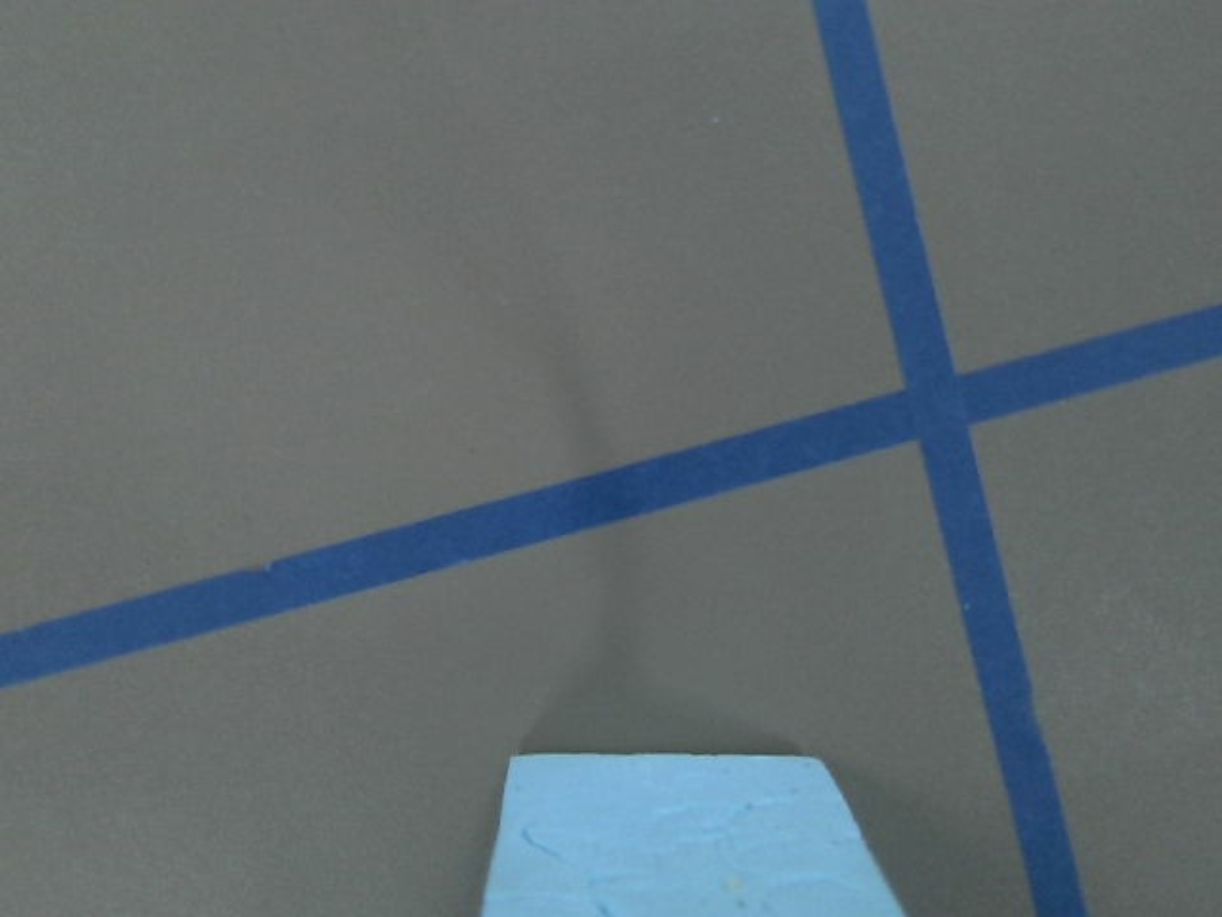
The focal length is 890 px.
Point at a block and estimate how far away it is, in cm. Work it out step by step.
Pixel: (608, 835)
Opposite edges: (499, 835), (860, 835)
Size in pixels = 860 - 499 = 361 px
Physical size ≈ 5.7 cm
Distance from the camera = focal length × physical size / size in pixels = 890 × 5.7 / 361 = 14.1 cm
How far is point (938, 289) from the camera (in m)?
0.171
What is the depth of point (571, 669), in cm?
17.2
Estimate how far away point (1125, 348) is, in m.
0.173
